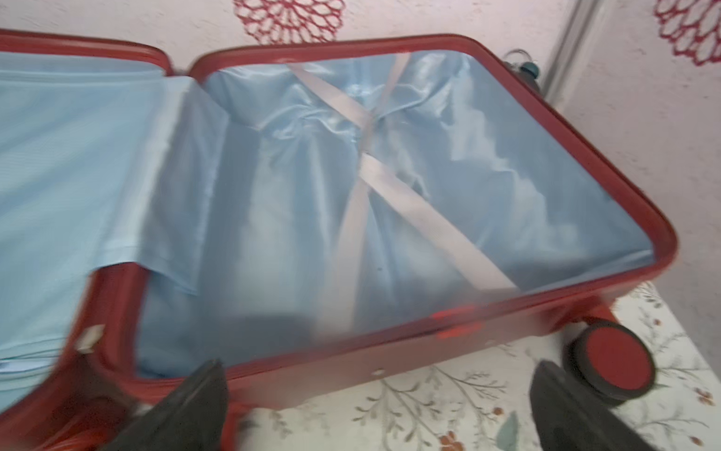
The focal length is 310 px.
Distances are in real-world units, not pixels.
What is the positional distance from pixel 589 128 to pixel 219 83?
22.51 inches

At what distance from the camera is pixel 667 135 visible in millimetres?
358

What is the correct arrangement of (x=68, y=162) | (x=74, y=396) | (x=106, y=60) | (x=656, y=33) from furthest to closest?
(x=106, y=60)
(x=656, y=33)
(x=68, y=162)
(x=74, y=396)

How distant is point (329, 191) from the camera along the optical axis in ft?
1.33

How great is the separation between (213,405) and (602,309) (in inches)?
13.64

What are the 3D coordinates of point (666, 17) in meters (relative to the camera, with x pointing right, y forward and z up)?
(0.370, 0.341, 0.235)

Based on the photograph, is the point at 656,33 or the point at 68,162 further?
the point at 656,33

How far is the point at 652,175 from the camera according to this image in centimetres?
38.3

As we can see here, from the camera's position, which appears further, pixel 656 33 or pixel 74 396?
pixel 656 33

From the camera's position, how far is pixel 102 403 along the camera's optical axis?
0.23m

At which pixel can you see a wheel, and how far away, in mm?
(609, 360), 263 mm

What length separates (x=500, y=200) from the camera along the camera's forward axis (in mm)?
387

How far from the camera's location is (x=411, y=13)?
0.48 metres

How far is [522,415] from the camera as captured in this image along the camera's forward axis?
27.8cm

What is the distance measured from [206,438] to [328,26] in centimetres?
53.2

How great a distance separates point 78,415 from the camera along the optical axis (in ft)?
0.73

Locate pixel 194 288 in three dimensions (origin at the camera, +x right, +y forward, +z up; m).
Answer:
(-0.139, 0.278, -0.048)

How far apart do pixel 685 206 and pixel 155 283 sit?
0.55 m
